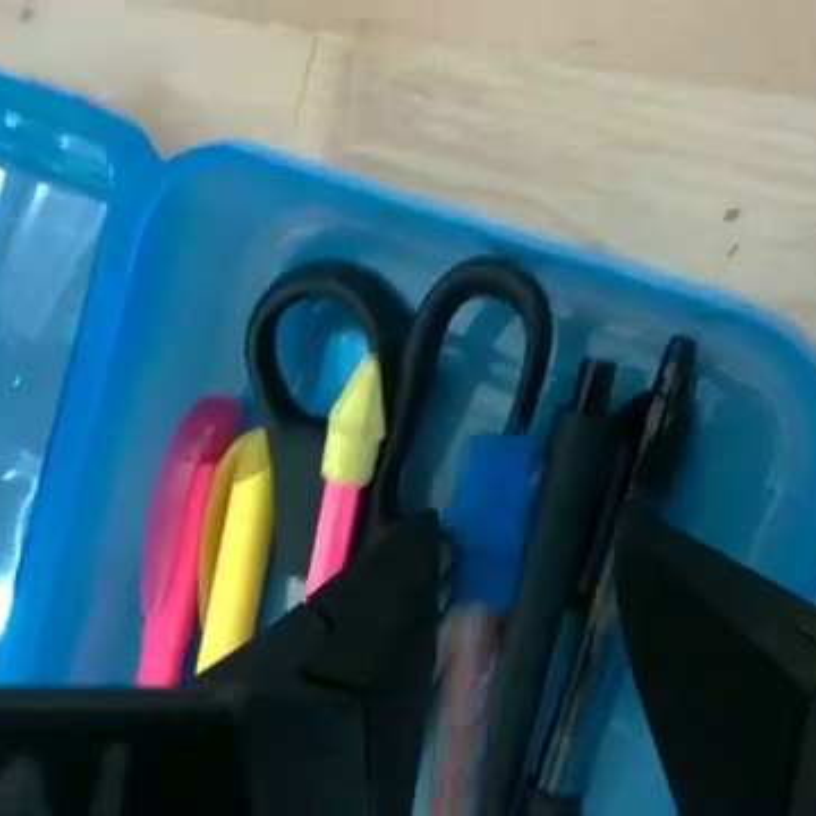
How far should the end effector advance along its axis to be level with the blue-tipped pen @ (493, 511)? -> About 0.018 m
